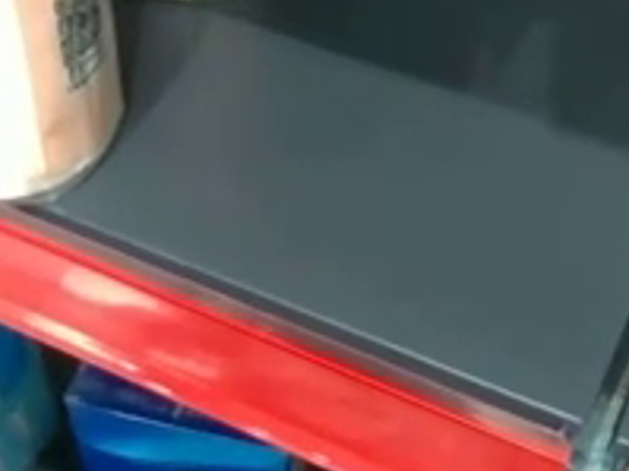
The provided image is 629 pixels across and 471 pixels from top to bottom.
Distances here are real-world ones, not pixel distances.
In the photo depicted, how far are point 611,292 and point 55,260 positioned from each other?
19.5 cm

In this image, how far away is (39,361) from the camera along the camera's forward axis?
2.460 ft

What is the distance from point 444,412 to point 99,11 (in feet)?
0.591

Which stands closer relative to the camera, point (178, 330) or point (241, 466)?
point (178, 330)

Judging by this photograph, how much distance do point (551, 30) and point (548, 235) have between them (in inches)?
4.91

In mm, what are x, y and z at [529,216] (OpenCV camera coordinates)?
(78, -6, 380)

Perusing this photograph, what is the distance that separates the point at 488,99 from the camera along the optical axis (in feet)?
1.401

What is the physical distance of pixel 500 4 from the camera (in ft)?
1.548

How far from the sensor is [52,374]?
768 mm

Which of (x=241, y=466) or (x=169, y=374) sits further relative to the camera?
(x=241, y=466)

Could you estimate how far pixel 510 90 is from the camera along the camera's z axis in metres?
0.430

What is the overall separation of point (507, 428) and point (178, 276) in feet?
0.389

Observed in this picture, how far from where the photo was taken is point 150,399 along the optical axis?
0.649 metres

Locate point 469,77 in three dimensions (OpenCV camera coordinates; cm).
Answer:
(6.4, -6.4, 43.7)

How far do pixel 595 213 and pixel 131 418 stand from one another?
0.359 meters

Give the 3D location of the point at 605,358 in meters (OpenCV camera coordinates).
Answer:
(0.093, 0.040, 0.333)

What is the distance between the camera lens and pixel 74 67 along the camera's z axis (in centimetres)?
35.8

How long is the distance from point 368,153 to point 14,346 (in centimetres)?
40.2

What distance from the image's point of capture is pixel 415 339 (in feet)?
1.112

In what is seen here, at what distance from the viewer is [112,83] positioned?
393mm
